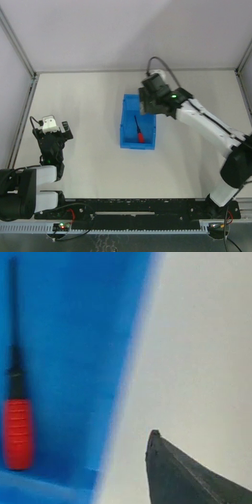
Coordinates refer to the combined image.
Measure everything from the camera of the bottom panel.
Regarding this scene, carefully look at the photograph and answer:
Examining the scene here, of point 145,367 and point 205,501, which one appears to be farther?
point 145,367

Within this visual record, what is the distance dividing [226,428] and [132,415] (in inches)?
2.96

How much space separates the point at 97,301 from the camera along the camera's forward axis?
0.328 m

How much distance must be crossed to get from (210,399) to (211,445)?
0.038 metres

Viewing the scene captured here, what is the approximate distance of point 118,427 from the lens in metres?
0.339

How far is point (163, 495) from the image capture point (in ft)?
0.416

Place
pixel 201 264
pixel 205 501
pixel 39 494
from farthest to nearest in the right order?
1. pixel 201 264
2. pixel 39 494
3. pixel 205 501

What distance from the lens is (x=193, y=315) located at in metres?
0.337

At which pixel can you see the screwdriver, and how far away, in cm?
(17, 431), 31.4 cm

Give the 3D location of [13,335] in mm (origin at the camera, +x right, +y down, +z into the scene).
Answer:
(-90, -34, 325)

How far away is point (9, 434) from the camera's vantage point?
0.315 m

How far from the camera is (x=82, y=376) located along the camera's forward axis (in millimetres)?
331

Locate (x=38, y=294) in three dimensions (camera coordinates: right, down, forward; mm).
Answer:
(-70, -65, 325)

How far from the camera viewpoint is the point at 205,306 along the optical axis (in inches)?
13.27

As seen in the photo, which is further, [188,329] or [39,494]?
[188,329]

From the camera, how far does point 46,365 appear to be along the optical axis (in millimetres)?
329

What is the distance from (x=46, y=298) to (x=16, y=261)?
38 mm

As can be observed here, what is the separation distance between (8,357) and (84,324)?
0.218 feet
